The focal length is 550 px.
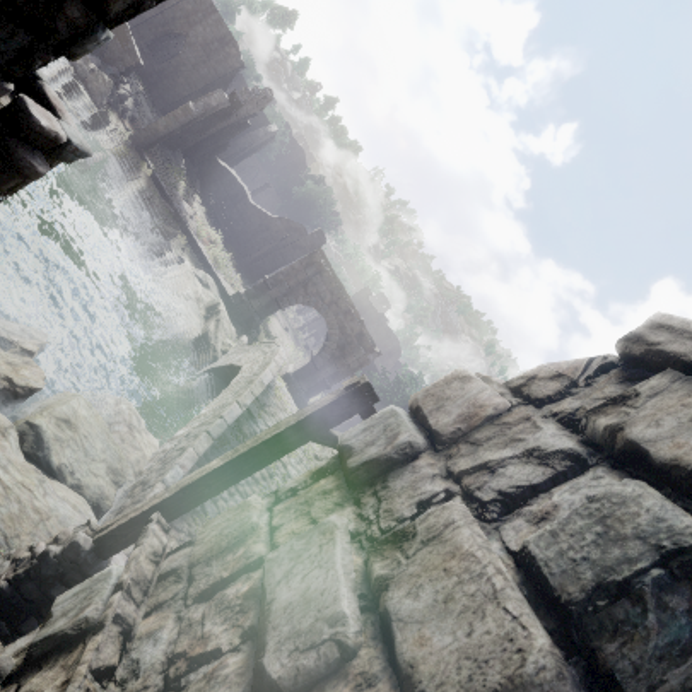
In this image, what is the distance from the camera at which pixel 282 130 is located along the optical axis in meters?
74.8

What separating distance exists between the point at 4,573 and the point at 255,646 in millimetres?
4783

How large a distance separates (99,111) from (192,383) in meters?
15.0

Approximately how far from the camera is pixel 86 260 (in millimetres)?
20840

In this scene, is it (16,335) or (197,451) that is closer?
(16,335)

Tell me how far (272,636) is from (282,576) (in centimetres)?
41

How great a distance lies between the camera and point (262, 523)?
3840 mm

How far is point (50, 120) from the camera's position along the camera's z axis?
4932mm

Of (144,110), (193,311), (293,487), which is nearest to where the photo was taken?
(293,487)

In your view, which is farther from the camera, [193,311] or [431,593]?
[193,311]

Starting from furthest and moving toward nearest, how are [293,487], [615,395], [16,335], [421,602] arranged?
[16,335], [293,487], [615,395], [421,602]

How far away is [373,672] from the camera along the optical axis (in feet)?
7.22

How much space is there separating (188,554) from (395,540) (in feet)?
6.41

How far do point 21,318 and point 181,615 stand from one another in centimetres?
1266

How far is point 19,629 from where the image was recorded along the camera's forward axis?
233 inches

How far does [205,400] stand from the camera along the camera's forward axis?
72.9 feet

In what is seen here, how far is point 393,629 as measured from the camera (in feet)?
7.43

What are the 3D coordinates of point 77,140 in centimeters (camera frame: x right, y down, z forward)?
(-268, -205, 542)

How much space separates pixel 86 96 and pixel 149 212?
6.01 meters

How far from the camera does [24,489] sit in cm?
804

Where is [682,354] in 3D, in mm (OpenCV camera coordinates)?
(1709, 43, 2772)

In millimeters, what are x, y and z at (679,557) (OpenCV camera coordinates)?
(1116, 709, 1846)

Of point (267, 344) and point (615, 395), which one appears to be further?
point (267, 344)
